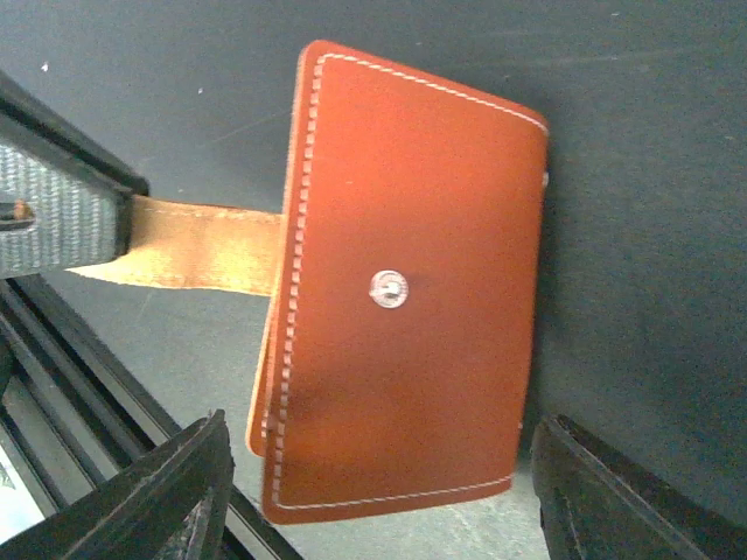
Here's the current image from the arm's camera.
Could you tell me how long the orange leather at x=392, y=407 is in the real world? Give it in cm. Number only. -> 10.3
